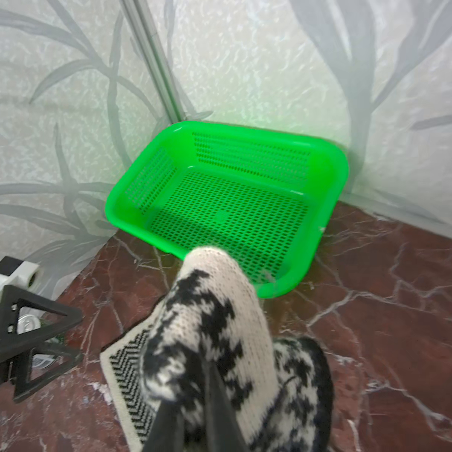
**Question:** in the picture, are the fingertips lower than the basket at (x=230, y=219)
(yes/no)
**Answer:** Yes.

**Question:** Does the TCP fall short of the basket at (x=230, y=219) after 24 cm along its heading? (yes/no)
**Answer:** Yes.

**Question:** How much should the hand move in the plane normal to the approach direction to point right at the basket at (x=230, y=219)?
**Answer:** Right by 6.9 cm, down by 11.6 cm.

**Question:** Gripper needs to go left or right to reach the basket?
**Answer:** Right.

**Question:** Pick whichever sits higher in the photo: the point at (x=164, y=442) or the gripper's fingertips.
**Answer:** The gripper's fingertips.

